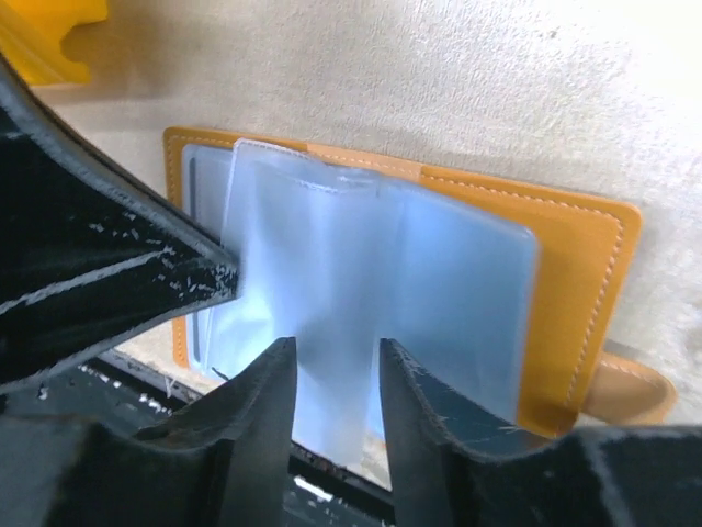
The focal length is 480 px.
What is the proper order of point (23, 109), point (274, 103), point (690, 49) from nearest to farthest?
point (23, 109)
point (690, 49)
point (274, 103)

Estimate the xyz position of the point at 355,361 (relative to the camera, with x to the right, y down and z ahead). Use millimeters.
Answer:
(2, 34, 164)

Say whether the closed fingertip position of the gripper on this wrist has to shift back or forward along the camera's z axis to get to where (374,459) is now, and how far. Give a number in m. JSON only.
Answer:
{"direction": "forward", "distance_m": 0.044}

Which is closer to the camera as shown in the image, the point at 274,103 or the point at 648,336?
the point at 648,336

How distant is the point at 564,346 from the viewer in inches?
5.59

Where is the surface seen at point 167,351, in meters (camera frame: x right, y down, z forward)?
(-0.087, 0.042, 0.223)

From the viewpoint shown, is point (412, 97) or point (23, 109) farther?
point (412, 97)

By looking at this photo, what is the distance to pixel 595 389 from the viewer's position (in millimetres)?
145

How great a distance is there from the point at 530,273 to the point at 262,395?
8.5cm

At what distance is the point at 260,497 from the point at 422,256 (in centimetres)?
8.7

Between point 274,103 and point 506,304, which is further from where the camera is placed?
point 274,103

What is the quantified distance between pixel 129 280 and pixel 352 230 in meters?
0.067

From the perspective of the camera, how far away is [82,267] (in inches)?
4.90

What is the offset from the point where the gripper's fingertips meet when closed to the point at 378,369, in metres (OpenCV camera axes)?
(0.014, 0.007, 0.011)

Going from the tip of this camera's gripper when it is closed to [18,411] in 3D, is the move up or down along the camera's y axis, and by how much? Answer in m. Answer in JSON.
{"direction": "down", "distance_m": 0.063}

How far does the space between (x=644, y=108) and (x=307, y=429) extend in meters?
0.146

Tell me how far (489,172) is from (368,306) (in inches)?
2.21

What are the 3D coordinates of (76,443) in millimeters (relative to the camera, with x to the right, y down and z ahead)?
(-19, 13, 33)

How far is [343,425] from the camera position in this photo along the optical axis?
0.174 meters

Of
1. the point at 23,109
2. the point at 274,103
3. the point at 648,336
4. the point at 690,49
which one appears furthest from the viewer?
the point at 274,103

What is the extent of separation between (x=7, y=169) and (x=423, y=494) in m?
0.105

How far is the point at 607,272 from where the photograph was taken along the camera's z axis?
13.1 cm

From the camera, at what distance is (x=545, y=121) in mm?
131

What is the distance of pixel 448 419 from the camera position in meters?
0.082

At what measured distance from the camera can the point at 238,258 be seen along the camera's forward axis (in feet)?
0.548

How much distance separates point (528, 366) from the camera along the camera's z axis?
0.150 metres

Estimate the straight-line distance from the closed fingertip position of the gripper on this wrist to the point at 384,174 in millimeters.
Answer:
59
